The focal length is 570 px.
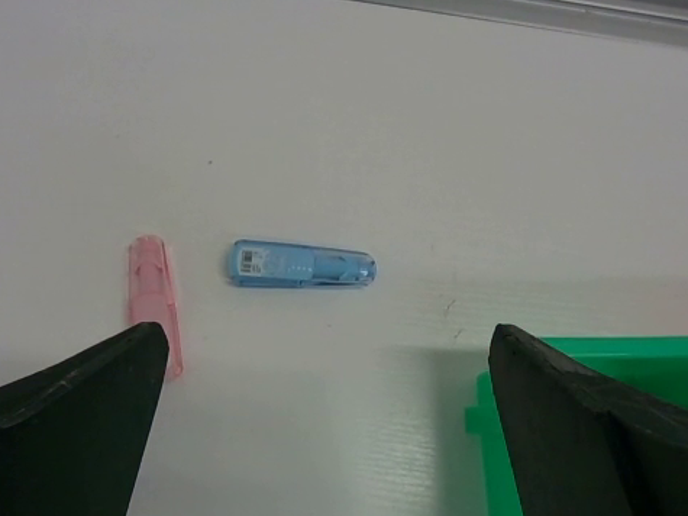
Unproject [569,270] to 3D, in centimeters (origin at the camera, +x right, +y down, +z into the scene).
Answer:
(14.1, 0.8, 35.2)

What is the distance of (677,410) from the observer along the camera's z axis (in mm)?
88

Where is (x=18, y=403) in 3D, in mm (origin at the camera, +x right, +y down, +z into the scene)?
(-53, 23, 90)

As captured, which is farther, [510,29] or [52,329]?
[510,29]

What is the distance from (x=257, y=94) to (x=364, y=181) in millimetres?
92

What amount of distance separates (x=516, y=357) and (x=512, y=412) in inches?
0.55

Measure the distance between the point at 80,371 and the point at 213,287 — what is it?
225mm

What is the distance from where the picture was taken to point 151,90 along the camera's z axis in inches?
14.50

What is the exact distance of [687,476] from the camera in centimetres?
6.3

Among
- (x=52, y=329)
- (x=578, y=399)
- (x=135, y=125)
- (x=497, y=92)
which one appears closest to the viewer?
(x=578, y=399)

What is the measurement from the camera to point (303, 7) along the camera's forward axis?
1.308 feet

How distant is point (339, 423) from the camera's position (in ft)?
1.021

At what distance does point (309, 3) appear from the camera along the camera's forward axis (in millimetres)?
400

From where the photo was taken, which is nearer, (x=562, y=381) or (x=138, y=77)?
(x=562, y=381)

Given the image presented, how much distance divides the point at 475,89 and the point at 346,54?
3.59 inches

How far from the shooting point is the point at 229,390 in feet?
1.024

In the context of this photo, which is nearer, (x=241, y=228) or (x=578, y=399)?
(x=578, y=399)

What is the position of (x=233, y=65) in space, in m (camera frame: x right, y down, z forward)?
(-0.073, -0.127, 0.379)

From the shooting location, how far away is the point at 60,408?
95 mm

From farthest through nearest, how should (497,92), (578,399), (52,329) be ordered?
(497,92) → (52,329) → (578,399)

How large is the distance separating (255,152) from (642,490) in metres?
0.318

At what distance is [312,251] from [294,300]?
3.1cm

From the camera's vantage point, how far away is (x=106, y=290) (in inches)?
12.77
